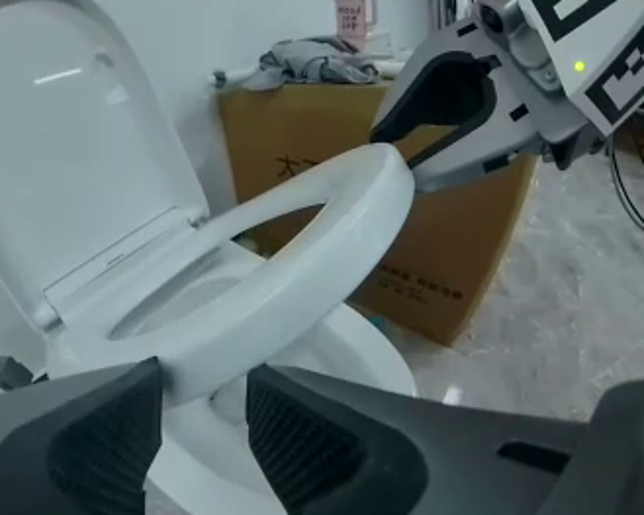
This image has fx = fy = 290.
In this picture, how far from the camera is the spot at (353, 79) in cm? About 60.6 cm.
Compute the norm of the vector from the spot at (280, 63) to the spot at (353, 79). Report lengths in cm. About 19.6 cm.
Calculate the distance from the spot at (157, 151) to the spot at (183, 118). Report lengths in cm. About 32.6 cm.
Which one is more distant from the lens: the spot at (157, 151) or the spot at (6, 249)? The spot at (157, 151).
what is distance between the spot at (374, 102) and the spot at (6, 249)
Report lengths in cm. About 73.0 cm.
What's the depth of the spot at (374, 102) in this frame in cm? About 59.0 cm.
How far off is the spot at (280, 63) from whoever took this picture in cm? About 65.3 cm.
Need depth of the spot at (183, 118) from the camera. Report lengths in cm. About 70.5 cm.
